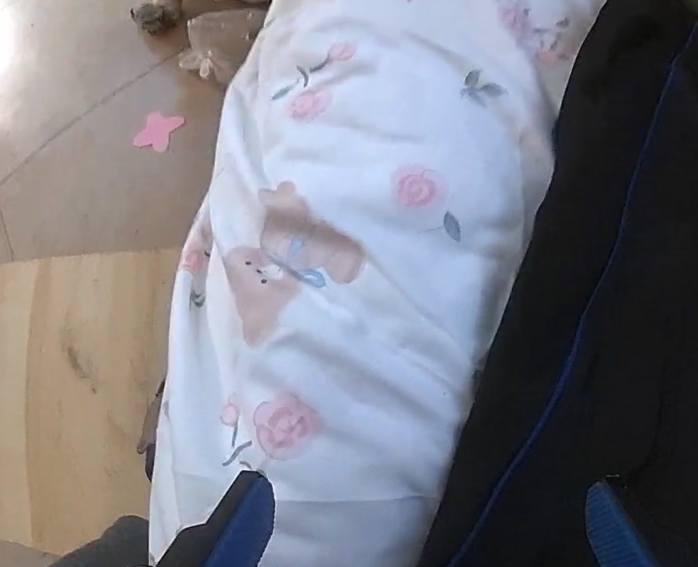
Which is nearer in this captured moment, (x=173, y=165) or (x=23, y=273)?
(x=23, y=273)

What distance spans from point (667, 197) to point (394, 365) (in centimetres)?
14.3

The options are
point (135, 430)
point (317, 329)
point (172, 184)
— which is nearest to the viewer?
point (317, 329)

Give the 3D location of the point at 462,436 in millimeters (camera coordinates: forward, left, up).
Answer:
(149, -37, -50)

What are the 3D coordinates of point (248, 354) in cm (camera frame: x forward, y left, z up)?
(16.0, 3.4, -2.3)

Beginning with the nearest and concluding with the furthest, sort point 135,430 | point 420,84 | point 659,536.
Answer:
1. point 659,536
2. point 420,84
3. point 135,430

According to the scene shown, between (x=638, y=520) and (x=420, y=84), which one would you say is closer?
(x=638, y=520)

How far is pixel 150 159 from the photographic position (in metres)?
0.719

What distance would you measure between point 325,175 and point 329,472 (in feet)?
0.343

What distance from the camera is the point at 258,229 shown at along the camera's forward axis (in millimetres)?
179

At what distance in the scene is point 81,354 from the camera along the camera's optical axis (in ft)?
1.672

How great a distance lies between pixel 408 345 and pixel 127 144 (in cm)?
74.1

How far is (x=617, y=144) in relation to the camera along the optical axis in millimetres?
183

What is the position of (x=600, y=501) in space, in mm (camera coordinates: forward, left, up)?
(90, -56, -49)

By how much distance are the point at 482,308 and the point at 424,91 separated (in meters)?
0.094

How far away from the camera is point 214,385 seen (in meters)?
0.165

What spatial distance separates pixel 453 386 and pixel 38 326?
0.559 meters

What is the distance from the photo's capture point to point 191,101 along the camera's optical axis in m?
0.740

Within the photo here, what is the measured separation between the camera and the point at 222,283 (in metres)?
0.183

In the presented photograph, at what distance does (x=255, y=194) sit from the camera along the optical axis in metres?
0.185

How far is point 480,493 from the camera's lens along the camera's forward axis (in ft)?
0.454

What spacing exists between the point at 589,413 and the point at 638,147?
12.4 cm

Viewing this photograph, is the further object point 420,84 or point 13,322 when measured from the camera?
point 13,322
